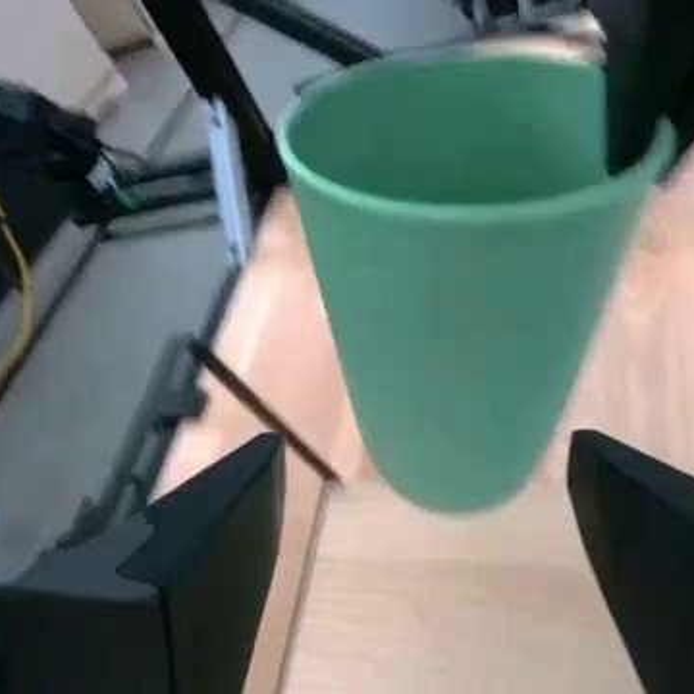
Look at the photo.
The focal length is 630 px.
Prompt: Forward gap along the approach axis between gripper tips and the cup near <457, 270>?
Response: About 0.8 in along the axis.

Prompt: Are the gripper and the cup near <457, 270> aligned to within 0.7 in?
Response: Nope

